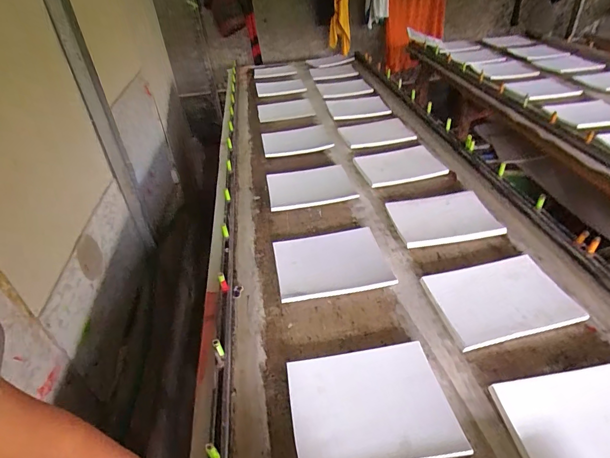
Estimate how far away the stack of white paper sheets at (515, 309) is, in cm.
79.9
